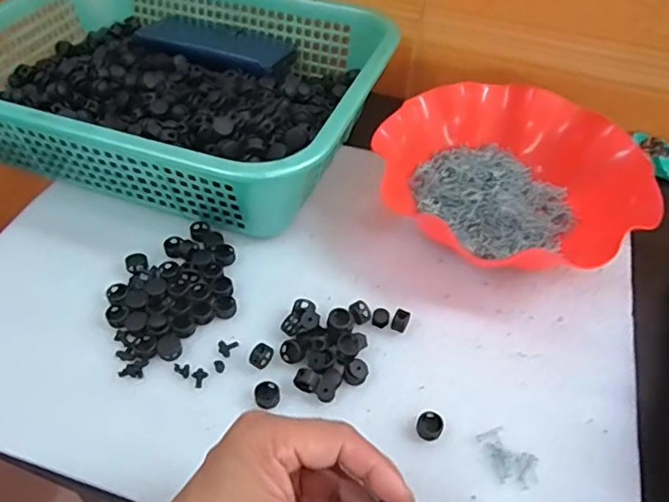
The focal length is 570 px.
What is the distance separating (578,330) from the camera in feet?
1.462

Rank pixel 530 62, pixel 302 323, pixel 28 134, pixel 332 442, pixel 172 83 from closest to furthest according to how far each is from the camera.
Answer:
pixel 332 442 < pixel 302 323 < pixel 28 134 < pixel 172 83 < pixel 530 62

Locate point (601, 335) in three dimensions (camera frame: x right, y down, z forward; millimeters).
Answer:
(208, 65, 444)

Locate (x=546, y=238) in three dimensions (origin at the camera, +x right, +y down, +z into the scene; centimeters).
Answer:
(18.2, -1.1, 49.1)

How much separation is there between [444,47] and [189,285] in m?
0.382

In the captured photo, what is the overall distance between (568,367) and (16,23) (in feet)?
2.020

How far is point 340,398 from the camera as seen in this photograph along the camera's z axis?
15.68 inches

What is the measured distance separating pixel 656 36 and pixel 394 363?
0.407 metres

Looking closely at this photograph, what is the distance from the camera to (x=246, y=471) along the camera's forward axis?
25.4 cm

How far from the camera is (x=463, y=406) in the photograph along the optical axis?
398mm

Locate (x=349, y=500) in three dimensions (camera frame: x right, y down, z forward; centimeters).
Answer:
(0.8, 12.7, 29.1)

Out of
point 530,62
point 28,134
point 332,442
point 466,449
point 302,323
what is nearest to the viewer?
point 332,442

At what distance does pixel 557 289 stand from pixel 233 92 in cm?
33.7

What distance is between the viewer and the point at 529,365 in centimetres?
42.3

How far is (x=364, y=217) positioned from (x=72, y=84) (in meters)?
0.305

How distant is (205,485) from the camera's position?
0.253 meters

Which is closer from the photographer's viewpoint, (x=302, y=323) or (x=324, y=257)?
(x=302, y=323)

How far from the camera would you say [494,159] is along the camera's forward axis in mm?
547

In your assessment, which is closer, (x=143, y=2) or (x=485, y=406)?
(x=485, y=406)

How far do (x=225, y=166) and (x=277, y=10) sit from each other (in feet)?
0.976

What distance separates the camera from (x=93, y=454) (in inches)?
14.80

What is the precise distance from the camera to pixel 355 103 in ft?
1.522

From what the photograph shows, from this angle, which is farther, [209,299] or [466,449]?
[209,299]
